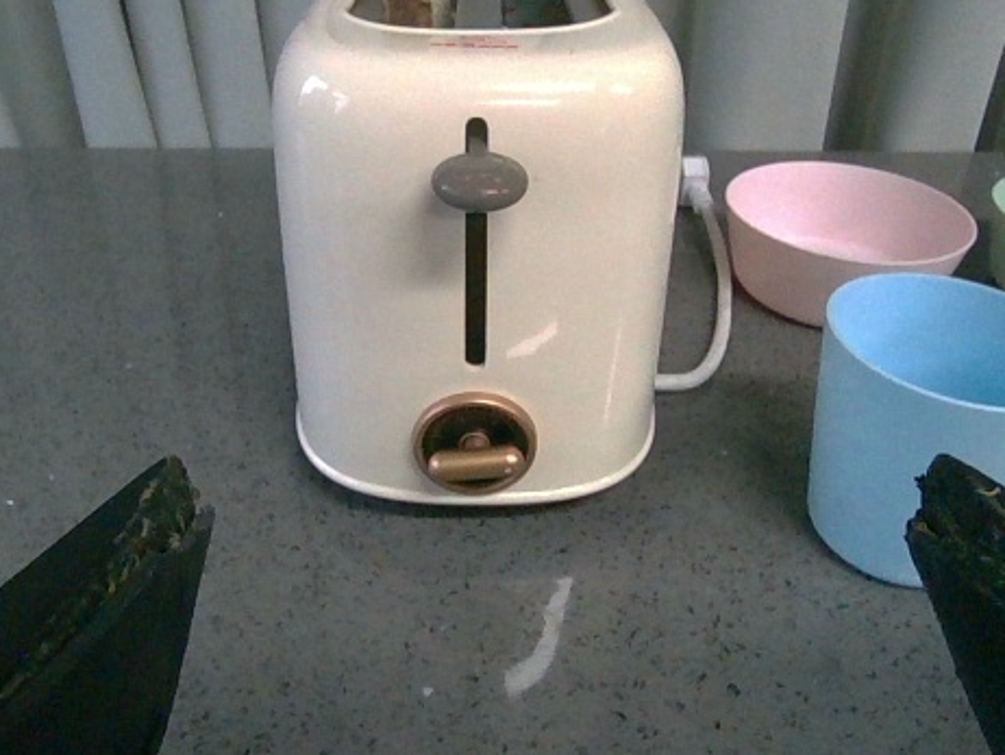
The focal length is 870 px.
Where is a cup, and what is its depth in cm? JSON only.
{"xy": [936, 362], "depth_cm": 30.3}
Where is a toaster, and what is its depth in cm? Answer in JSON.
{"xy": [477, 170], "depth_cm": 21.8}
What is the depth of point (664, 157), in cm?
25.2
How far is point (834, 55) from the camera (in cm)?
58.8
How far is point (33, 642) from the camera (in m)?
0.069
